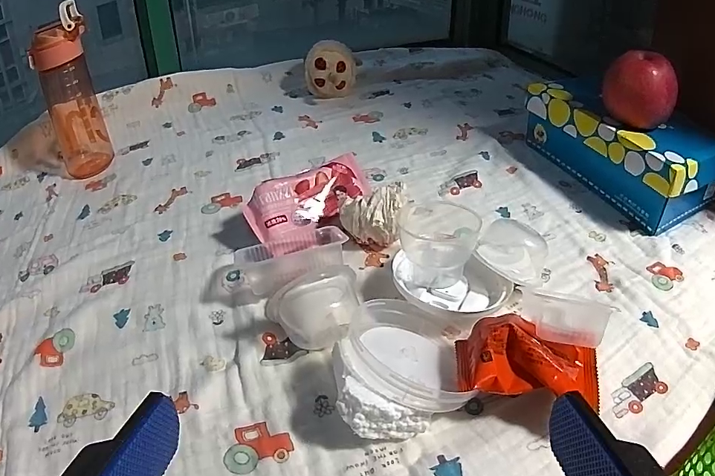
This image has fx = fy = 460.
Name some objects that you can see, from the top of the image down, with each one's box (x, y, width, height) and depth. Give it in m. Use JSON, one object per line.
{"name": "red apple", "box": [602, 50, 76, 80], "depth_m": 0.366}
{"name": "pink snack bag", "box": [242, 153, 128, 91], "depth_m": 0.399}
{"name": "clear plastic container", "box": [398, 202, 84, 87], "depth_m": 0.372}
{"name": "clear plastic container", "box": [475, 218, 74, 68], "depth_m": 0.367}
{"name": "clear plastic container", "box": [221, 226, 127, 73], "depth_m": 0.365}
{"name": "clear plastic container", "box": [265, 266, 95, 84], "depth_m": 0.298}
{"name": "clear plastic container", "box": [521, 289, 93, 59], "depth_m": 0.299}
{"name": "clear plastic container", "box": [337, 299, 136, 114], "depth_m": 0.301}
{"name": "red snack wrapper", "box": [456, 315, 143, 97], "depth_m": 0.267}

